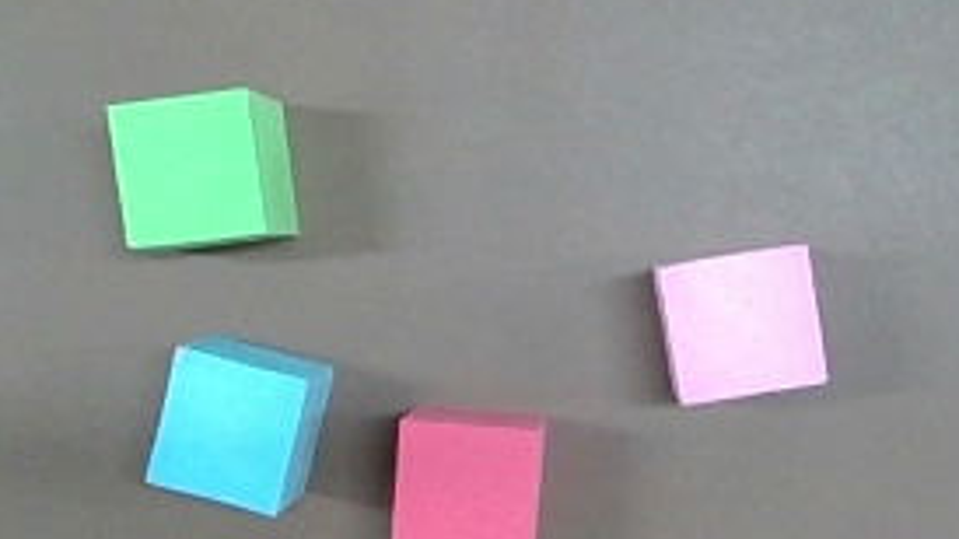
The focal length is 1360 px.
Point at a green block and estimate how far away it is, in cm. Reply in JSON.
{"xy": [201, 162], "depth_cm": 55.7}
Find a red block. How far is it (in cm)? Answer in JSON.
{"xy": [470, 470], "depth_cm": 57.5}
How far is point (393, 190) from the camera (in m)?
0.618
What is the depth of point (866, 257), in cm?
61.7
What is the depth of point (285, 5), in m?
0.608
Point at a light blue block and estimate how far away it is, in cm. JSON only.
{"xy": [246, 407], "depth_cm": 57.3}
